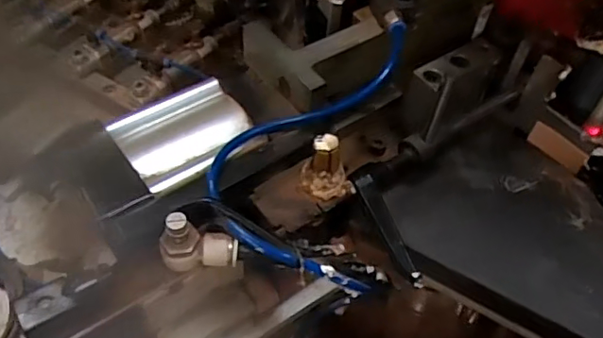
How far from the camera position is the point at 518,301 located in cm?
37.5

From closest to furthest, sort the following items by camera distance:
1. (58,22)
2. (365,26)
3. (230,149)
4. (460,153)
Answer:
(230,149) → (365,26) → (460,153) → (58,22)

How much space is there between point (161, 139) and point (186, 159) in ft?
0.066

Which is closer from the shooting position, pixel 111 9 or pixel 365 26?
pixel 365 26

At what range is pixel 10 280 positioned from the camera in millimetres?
643

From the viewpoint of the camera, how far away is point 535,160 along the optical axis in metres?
0.447

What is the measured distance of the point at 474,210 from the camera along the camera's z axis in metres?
0.417

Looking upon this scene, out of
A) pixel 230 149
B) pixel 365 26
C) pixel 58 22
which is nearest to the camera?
pixel 230 149

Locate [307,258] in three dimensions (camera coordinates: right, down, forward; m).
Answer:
(0.003, 0.050, 0.318)

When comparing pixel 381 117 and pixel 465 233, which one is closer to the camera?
pixel 465 233

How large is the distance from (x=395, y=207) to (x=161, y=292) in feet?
0.573

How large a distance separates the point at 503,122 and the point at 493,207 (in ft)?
0.278

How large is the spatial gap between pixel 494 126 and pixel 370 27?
5.93 inches

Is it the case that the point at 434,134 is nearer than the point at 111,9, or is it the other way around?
the point at 434,134

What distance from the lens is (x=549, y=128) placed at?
0.436 meters

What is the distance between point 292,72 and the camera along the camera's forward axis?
0.349 meters

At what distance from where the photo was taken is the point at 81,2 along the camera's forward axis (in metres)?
0.568

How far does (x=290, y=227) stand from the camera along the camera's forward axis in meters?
0.334

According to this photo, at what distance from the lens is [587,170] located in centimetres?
42.6

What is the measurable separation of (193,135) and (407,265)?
0.156 meters

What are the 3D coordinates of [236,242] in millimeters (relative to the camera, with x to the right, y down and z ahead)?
(-36, 41, 315)

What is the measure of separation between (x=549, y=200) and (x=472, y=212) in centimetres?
6.2

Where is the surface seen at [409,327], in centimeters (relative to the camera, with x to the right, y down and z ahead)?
(10.9, 15.9, 56.6)
